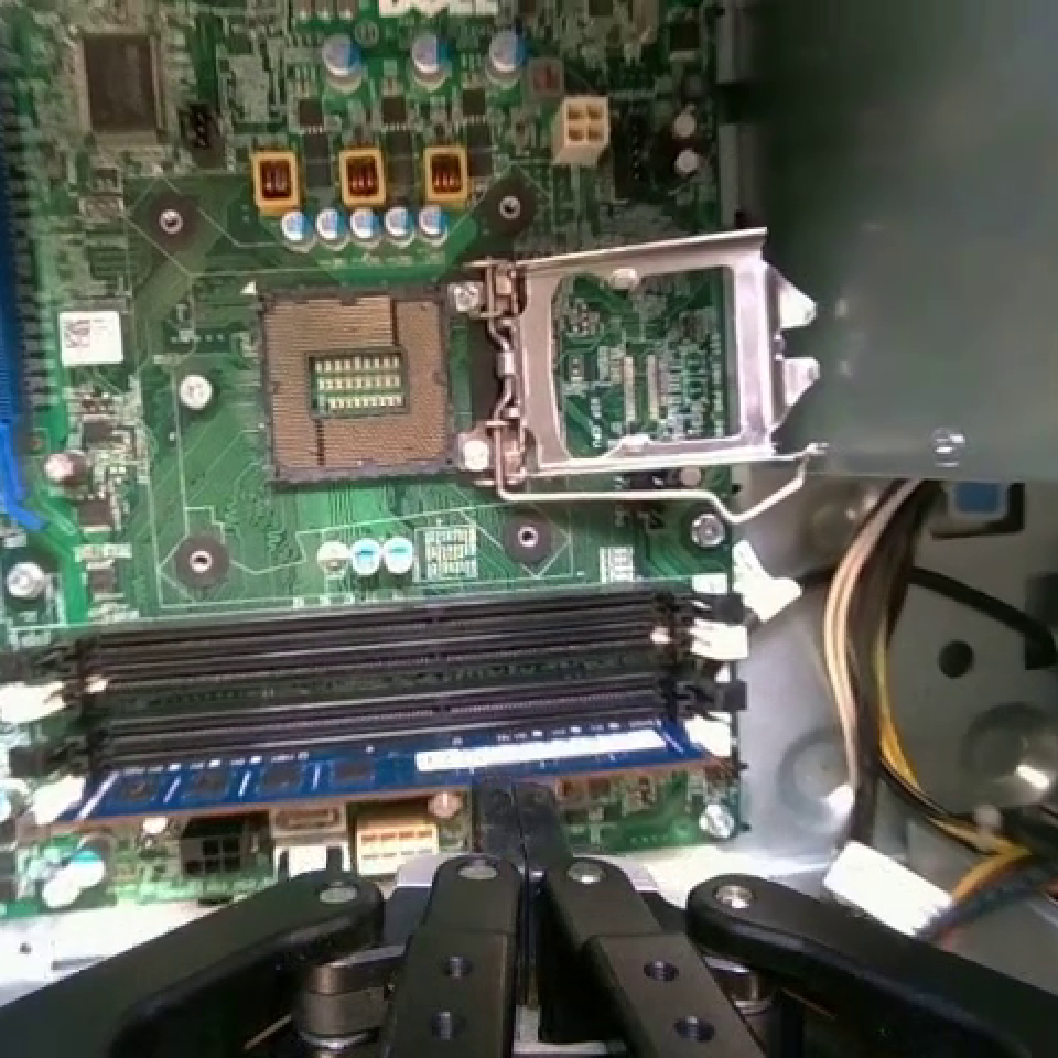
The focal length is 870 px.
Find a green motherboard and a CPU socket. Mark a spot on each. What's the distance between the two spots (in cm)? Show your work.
Green motherboard: at (219, 494), depth ≈ 19.8 cm
CPU socket: at (351, 380), depth ≈ 19.7 cm
Difference in the image plane ≈ 4.0 cm
Depth difference = 19.8 - 19.7 = 0.1 cm
Distance = sqrt(difference in the image plane^2 + depth difference^2) = sqrt(4.0^2 + 0.1^2) = 4.0 cm
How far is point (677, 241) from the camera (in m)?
0.182
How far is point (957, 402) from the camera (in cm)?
13.9
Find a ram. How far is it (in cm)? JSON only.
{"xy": [298, 774], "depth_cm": 18.9}
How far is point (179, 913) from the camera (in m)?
0.217
